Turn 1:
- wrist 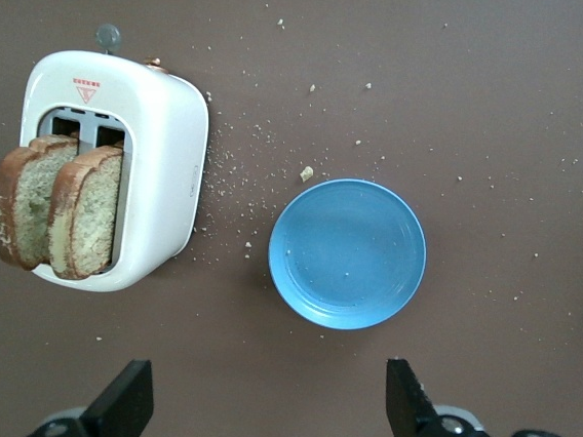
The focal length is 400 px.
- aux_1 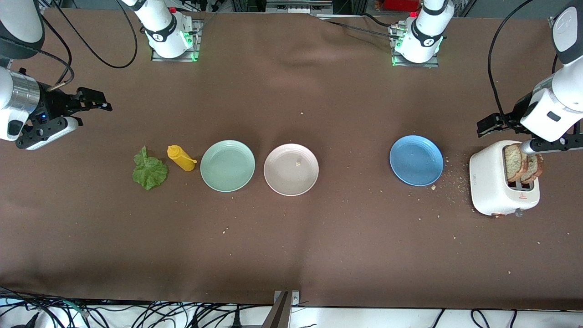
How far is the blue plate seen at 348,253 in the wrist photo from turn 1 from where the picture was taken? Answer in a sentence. The picture puts the blue plate seen at 348,253 in the wrist photo from turn 1 at a depth of 20.5 in.
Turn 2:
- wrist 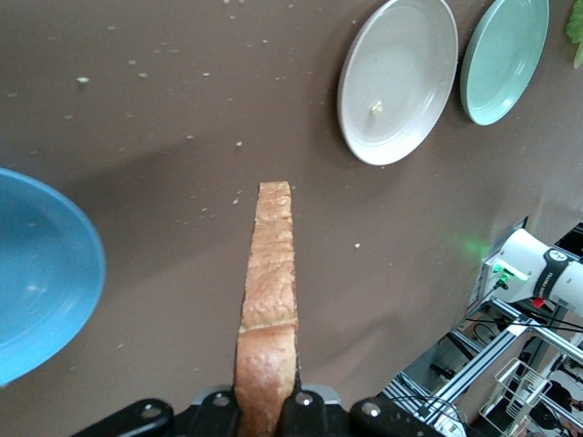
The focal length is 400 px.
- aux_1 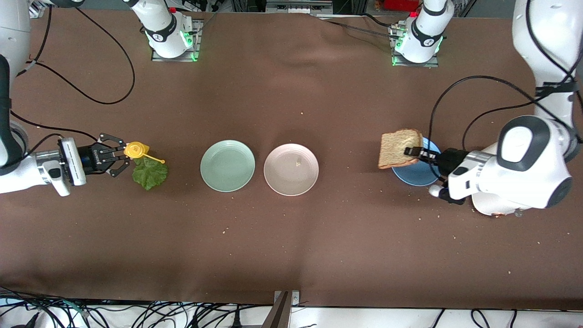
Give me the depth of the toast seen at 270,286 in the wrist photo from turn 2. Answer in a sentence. The toast seen at 270,286 in the wrist photo from turn 2 sits 5.7 in from the camera.
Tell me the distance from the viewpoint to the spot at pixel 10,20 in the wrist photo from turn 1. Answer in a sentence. The spot at pixel 10,20 in the wrist photo from turn 1 has a depth from the camera of 19.3 in.
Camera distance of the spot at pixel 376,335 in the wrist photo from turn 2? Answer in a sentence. Relative to the camera, the spot at pixel 376,335 in the wrist photo from turn 2 sits at a depth of 31.7 in.
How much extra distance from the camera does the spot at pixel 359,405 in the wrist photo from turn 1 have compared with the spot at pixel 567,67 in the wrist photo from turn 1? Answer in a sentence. Relative to the camera, the spot at pixel 359,405 in the wrist photo from turn 1 is deeper than the spot at pixel 567,67 in the wrist photo from turn 1 by 4.1 in.
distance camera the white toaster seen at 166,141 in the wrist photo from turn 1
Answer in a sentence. Seen from the camera, the white toaster seen at 166,141 in the wrist photo from turn 1 lies at a depth of 14.5 in.
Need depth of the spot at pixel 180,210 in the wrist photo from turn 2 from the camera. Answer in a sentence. Looking through the camera, the spot at pixel 180,210 in the wrist photo from turn 2 is about 15.3 in away.
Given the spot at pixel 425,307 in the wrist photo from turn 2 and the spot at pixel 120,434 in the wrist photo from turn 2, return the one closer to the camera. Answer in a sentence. When the spot at pixel 425,307 in the wrist photo from turn 2 and the spot at pixel 120,434 in the wrist photo from turn 2 are compared by distance to the camera, the closer is the spot at pixel 120,434 in the wrist photo from turn 2.
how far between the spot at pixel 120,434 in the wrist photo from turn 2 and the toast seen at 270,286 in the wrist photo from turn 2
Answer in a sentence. The estimated distance from the toast seen at 270,286 in the wrist photo from turn 2 to the spot at pixel 120,434 in the wrist photo from turn 2 is 2.5 in.
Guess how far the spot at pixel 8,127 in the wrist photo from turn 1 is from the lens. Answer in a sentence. The spot at pixel 8,127 in the wrist photo from turn 1 sits 20.4 in from the camera.
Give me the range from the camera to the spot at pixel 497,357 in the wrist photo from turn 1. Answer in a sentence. The depth of the spot at pixel 497,357 in the wrist photo from turn 1 is 21.3 in.
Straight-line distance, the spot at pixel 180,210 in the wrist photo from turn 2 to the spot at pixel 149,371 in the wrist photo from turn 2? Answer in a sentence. The distance from the spot at pixel 180,210 in the wrist photo from turn 2 to the spot at pixel 149,371 in the wrist photo from turn 2 is 8.1 in.
